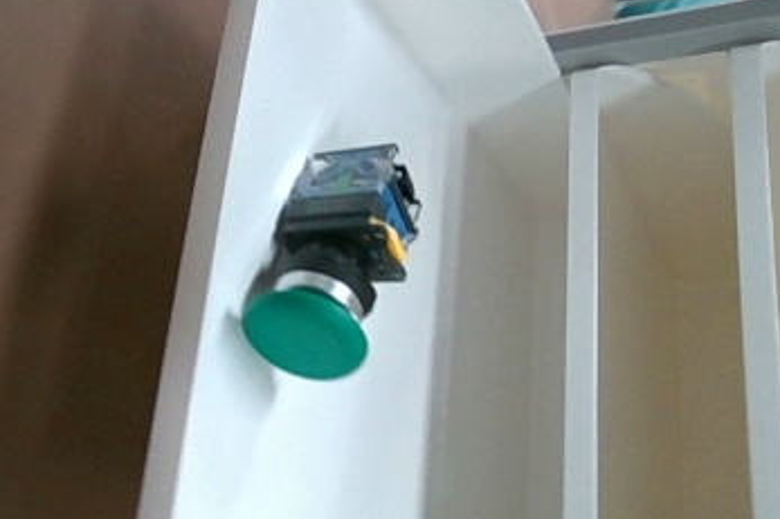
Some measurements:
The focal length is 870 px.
### Does the button fit in 70 mm of space side to side?
yes

### Report the depth value at the button.
around 264 mm

